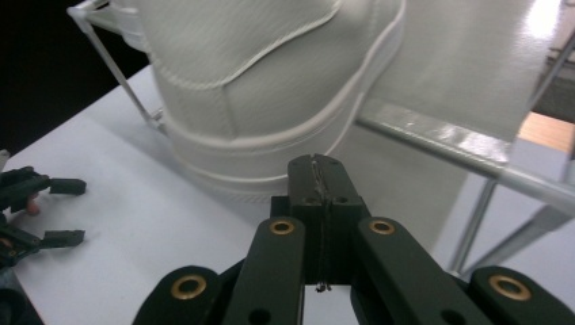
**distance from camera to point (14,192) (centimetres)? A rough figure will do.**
The distance from the camera to point (14,192) is 36 centimetres.

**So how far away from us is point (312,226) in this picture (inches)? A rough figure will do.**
The camera sees point (312,226) at a depth of 3 inches.

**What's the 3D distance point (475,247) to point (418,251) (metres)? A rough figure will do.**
The estimated distance from point (418,251) to point (475,247) is 0.31 metres.

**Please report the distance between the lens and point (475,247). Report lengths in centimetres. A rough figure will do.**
Along the camera's viewing axis, point (475,247) is 31 centimetres out.

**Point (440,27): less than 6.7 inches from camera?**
No

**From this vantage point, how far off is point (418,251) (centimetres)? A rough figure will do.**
The depth of point (418,251) is 6 centimetres.

